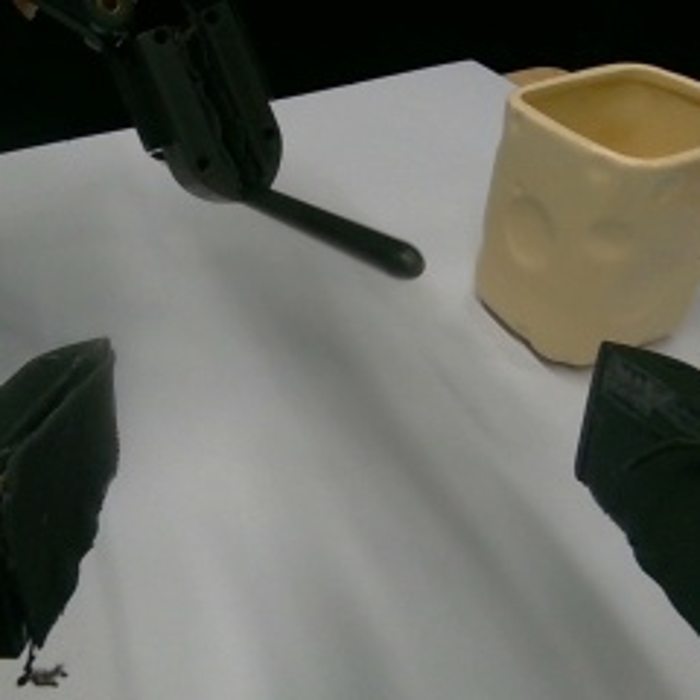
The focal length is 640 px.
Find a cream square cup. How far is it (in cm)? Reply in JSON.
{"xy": [651, 129], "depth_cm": 29.3}
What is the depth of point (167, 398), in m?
0.306
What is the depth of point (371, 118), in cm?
50.5
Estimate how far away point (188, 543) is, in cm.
25.0
